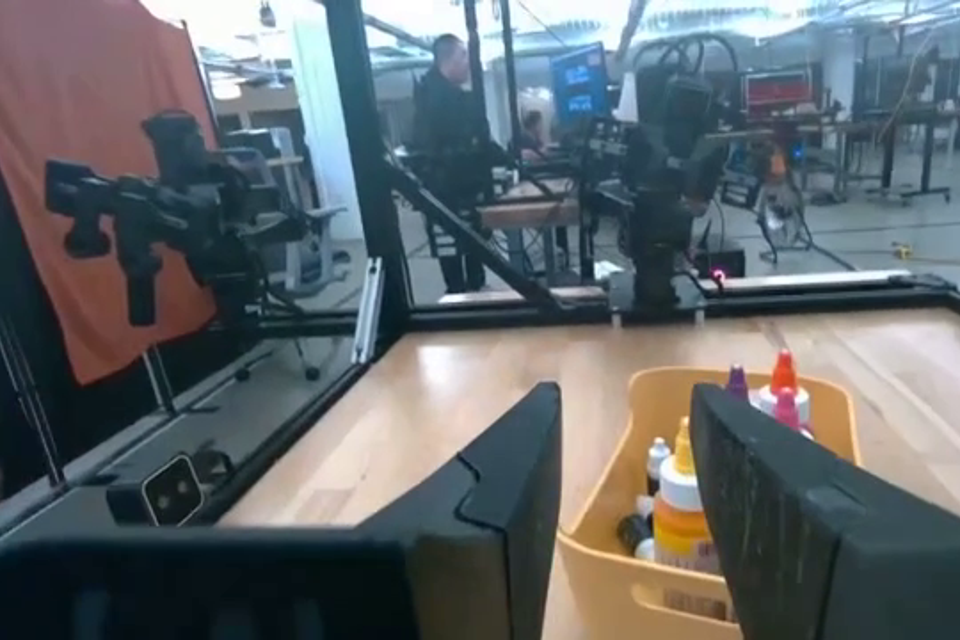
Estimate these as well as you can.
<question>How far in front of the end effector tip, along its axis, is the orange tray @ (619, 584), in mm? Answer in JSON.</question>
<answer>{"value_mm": 93}</answer>
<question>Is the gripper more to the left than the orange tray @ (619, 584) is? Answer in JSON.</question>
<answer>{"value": true}</answer>
